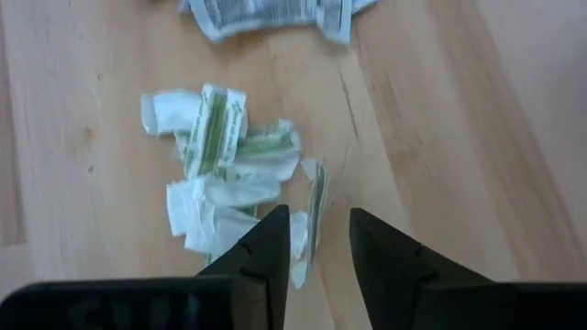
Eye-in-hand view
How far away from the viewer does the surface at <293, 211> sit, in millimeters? 142
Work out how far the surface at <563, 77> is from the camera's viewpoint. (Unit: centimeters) 15.4
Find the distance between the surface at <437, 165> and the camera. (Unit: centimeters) 14.6
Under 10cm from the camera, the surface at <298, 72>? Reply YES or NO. NO.
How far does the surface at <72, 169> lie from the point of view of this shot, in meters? 0.144
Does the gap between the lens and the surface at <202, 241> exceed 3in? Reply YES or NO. YES.
